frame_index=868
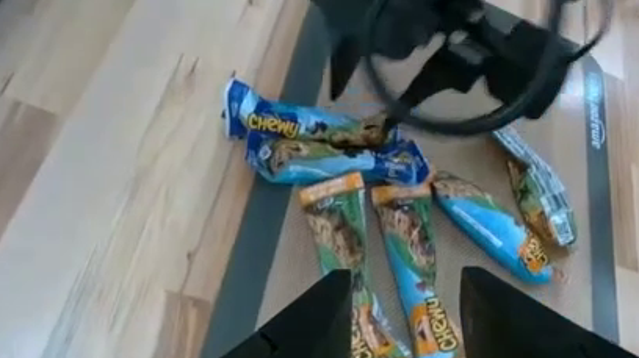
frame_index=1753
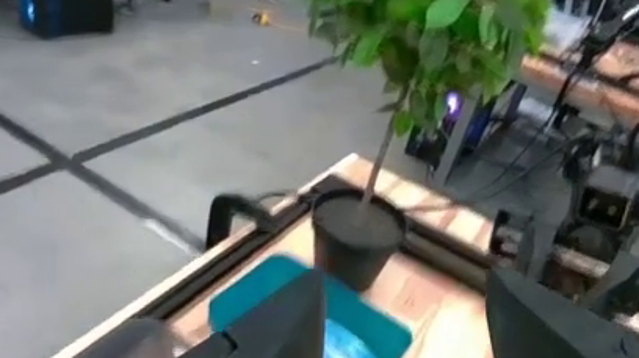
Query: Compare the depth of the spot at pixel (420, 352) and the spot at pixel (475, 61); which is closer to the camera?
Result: The spot at pixel (475, 61)
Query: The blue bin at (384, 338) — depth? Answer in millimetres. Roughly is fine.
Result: 527mm
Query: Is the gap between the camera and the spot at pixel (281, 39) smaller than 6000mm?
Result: Yes
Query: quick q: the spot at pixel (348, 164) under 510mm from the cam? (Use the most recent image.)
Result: No
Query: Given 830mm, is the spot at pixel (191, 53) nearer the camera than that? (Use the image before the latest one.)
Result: Yes
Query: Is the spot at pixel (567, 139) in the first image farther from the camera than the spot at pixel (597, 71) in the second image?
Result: No
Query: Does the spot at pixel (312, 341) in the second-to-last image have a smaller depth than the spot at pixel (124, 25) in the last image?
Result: Yes
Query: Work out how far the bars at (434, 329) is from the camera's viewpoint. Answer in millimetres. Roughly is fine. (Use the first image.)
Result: 304mm
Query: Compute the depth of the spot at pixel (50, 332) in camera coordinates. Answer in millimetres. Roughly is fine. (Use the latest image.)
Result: 1462mm
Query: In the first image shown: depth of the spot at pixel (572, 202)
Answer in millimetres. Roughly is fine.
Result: 409mm
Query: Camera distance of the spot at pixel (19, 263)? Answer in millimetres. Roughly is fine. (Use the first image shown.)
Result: 281mm
